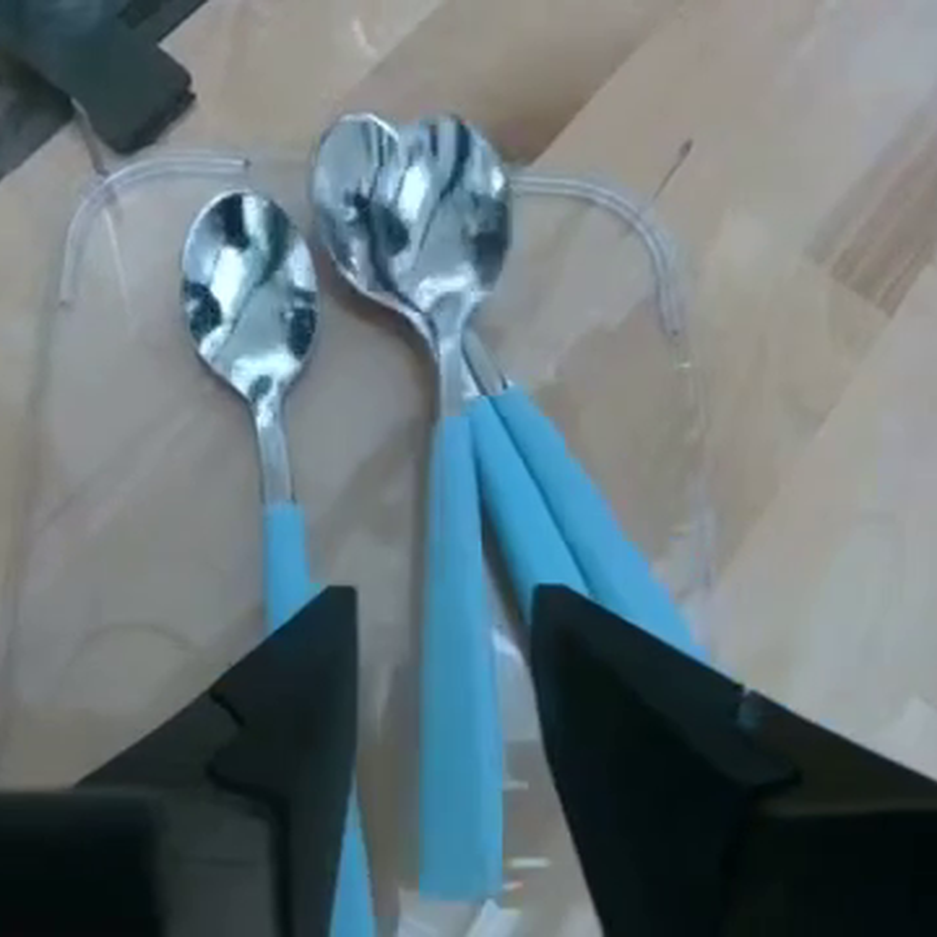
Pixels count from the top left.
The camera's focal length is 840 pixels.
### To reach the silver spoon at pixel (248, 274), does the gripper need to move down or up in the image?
up

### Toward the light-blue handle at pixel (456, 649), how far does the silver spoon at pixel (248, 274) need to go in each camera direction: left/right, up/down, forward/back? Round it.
2 inches to the right / 3 inches down / 2 inches back

